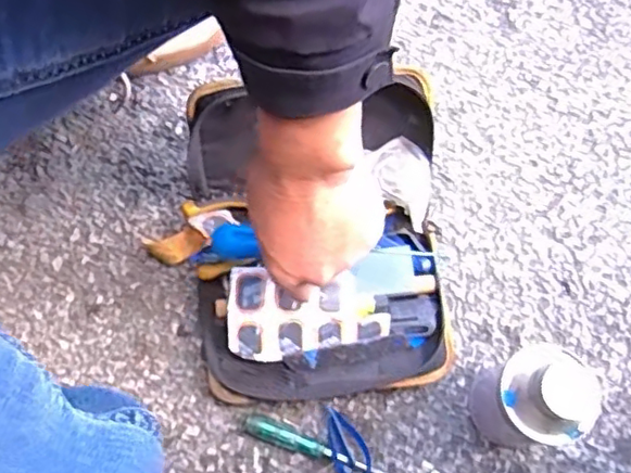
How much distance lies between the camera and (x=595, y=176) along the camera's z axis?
595 mm

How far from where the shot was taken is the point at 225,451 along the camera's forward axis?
50.4cm

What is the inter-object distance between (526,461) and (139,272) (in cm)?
35.2

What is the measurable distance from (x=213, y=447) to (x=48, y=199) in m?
0.264

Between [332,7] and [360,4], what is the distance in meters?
0.011

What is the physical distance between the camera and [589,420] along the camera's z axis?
1.400ft

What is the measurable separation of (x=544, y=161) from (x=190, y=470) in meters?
0.412

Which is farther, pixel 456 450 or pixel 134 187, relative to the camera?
pixel 134 187

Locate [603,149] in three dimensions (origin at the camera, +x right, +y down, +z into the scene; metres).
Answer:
(0.270, -0.082, 0.604)

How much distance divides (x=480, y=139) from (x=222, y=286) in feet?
0.913

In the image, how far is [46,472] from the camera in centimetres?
18.0

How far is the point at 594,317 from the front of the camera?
21.62 inches

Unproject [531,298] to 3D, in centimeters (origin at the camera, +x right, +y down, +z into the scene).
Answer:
(18.6, 5.4, 55.4)

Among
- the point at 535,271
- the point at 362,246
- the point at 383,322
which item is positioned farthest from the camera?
the point at 535,271

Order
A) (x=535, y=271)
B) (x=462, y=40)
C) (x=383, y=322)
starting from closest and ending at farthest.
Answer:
1. (x=383, y=322)
2. (x=535, y=271)
3. (x=462, y=40)

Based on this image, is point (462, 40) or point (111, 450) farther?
point (462, 40)

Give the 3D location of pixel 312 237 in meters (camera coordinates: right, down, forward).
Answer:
(-0.002, 0.000, 0.386)

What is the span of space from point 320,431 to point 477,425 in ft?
0.413

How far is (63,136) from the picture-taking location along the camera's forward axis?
1.950 ft

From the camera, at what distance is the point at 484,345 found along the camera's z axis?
53.8 cm

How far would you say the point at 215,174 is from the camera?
550 mm

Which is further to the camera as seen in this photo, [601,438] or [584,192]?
[584,192]

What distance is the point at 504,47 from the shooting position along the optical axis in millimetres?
641
